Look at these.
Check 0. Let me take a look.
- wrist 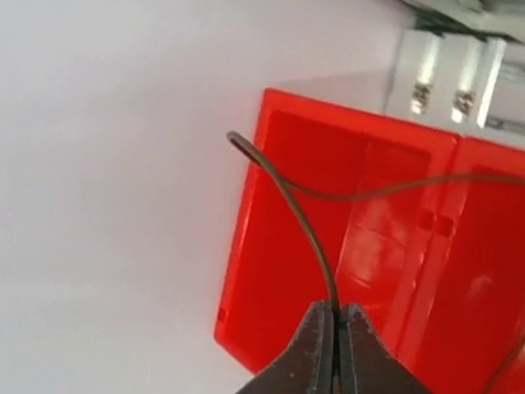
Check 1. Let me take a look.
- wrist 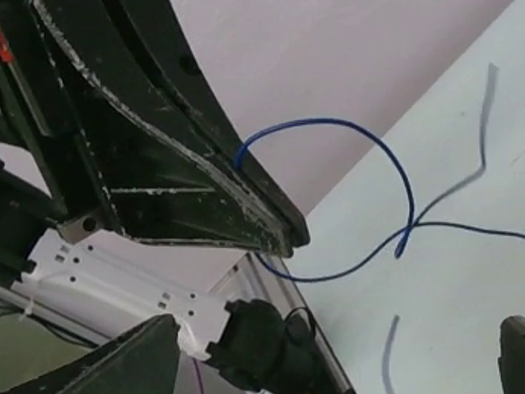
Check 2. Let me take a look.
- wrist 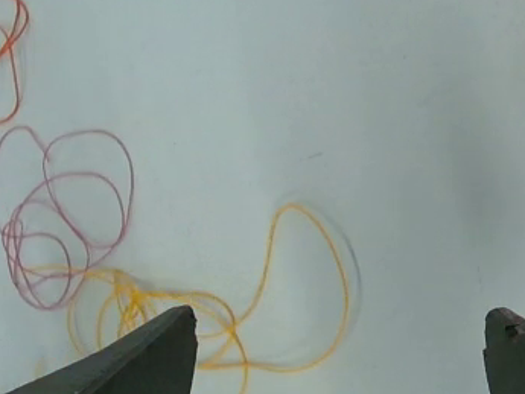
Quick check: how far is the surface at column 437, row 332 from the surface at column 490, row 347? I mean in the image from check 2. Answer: roughly 8 inches
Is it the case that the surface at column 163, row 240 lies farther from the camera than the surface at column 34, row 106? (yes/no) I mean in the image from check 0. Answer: yes
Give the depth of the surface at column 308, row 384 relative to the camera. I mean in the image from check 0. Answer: roughly 4 inches
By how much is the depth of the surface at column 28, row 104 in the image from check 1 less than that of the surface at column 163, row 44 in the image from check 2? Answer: 9 inches
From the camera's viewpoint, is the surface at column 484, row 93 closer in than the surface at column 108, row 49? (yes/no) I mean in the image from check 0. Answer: no
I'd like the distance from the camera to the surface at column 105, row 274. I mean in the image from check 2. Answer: roughly 19 inches
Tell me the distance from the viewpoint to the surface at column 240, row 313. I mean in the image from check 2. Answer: roughly 16 inches
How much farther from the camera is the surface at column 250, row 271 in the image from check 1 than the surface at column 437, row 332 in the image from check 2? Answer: 24 inches
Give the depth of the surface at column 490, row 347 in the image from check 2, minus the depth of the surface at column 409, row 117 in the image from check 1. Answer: -29 inches
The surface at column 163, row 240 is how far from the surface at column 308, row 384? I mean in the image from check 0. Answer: roughly 8 inches
